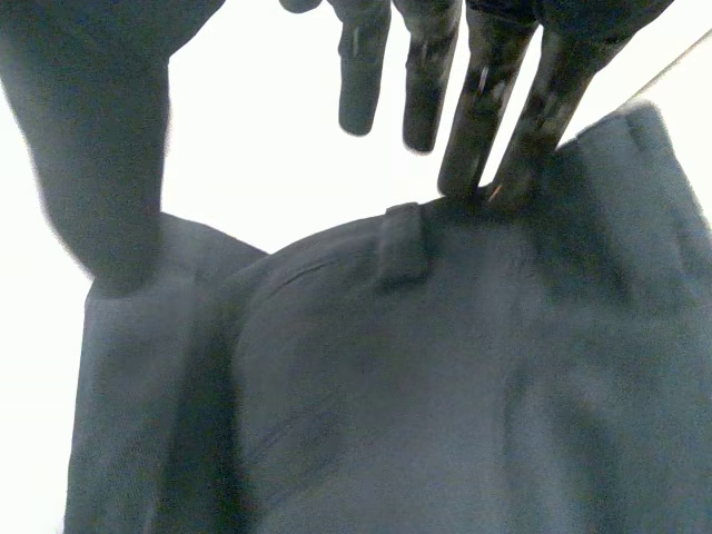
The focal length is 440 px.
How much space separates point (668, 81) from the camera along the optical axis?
69.7 cm

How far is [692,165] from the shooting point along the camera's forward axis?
62.8 cm

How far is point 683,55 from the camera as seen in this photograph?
694 millimetres

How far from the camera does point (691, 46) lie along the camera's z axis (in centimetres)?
68.9

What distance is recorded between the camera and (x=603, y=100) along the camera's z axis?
0.75 meters

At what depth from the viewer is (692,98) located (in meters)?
0.66

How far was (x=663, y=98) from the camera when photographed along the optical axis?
697mm
